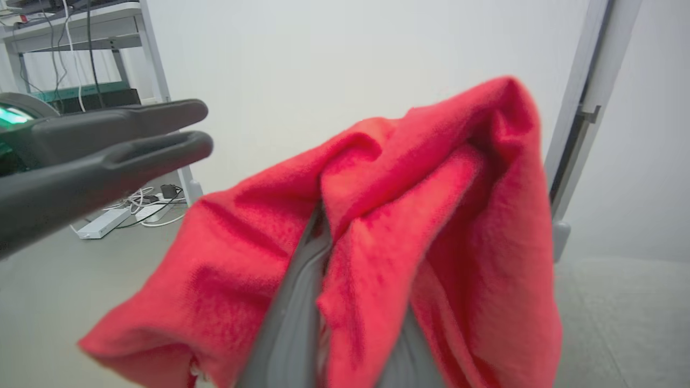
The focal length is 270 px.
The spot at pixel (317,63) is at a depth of 60 cm.
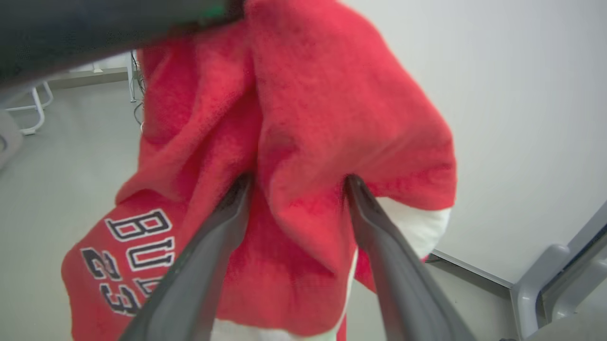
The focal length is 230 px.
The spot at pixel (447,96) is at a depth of 51 cm.
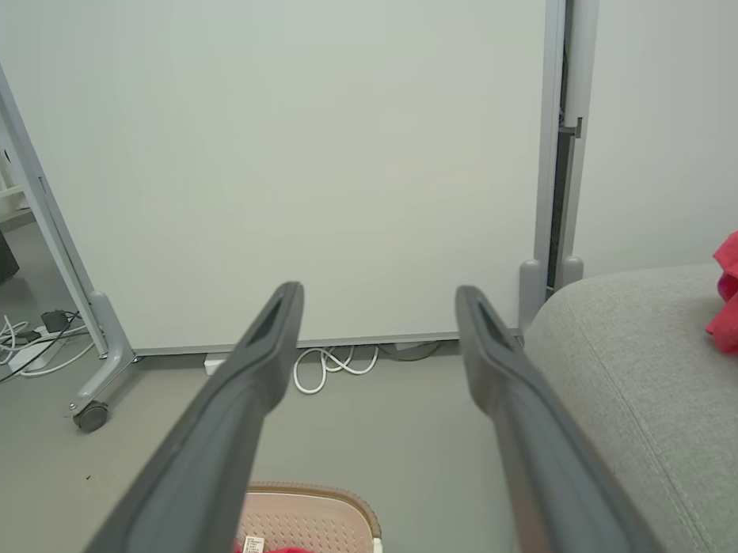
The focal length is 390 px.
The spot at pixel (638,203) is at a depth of 69 cm.
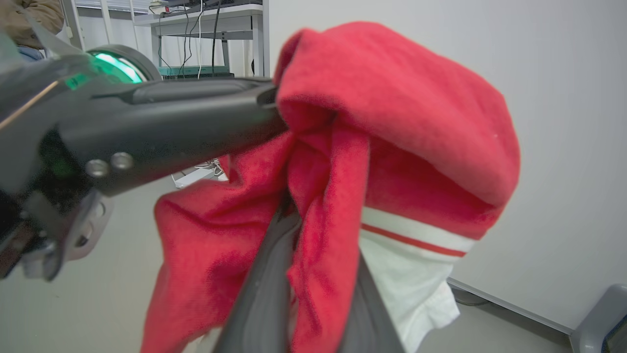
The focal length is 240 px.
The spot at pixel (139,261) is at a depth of 75 cm.
